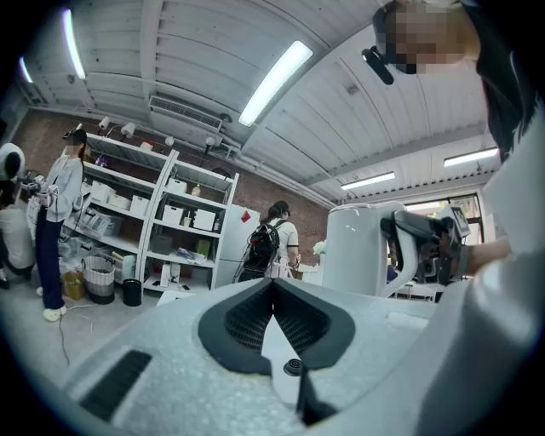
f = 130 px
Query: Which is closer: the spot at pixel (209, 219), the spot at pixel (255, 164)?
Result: the spot at pixel (209, 219)
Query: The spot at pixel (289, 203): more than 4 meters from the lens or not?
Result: no
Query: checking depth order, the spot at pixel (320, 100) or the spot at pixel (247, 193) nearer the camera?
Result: the spot at pixel (320, 100)
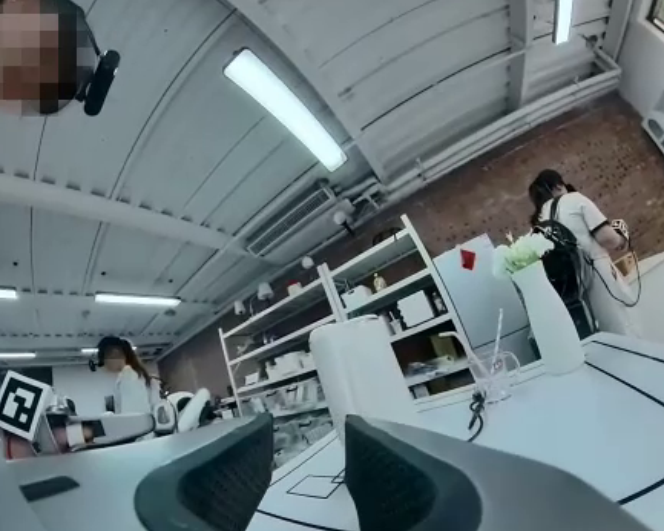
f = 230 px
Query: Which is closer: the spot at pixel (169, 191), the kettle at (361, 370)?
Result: the kettle at (361, 370)
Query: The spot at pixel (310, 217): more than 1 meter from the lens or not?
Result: yes
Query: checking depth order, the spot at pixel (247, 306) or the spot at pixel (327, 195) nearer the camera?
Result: the spot at pixel (327, 195)
